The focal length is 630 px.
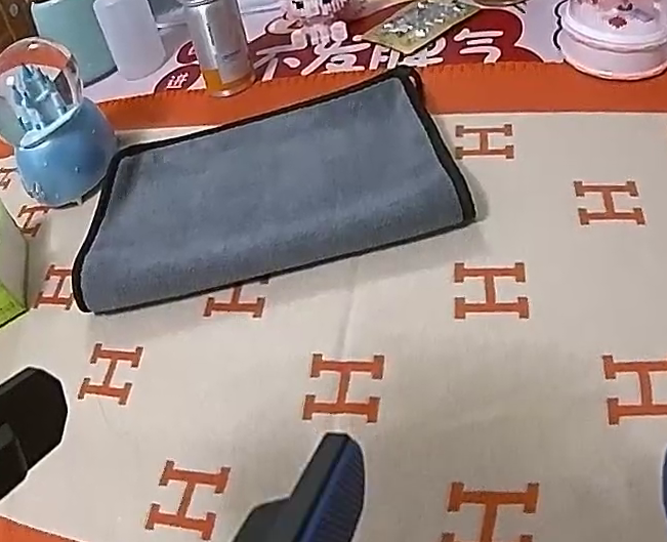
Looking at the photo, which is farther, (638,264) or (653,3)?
(653,3)

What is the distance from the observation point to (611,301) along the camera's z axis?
0.358 metres

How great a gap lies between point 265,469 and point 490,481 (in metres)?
0.127

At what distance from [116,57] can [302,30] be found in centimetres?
23.2

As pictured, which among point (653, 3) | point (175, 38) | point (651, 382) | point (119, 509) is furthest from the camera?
point (175, 38)

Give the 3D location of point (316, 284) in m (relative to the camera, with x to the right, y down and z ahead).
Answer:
(-0.012, 0.009, 0.425)

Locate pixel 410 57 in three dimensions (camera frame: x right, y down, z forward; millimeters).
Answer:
(68, -209, 590)

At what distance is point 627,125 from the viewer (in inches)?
18.05

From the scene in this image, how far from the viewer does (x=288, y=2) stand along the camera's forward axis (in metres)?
0.623

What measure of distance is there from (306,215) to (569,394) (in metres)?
0.219

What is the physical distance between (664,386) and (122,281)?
0.368 metres

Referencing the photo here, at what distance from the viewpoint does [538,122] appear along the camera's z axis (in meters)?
0.482

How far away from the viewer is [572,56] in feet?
1.701

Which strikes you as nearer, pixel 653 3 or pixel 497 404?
pixel 497 404

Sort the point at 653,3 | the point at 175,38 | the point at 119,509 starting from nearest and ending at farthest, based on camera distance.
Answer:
the point at 119,509 < the point at 653,3 < the point at 175,38

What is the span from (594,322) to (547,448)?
0.089 metres

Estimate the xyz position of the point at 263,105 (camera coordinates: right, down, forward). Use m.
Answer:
(-0.072, -0.156, 0.587)

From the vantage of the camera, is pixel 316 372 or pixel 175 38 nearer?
pixel 316 372

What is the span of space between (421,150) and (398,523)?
0.273 m

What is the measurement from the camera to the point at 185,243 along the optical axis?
1.507 feet

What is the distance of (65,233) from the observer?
21.33 inches

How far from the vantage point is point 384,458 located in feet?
1.093

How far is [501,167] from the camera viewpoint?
45.6 centimetres
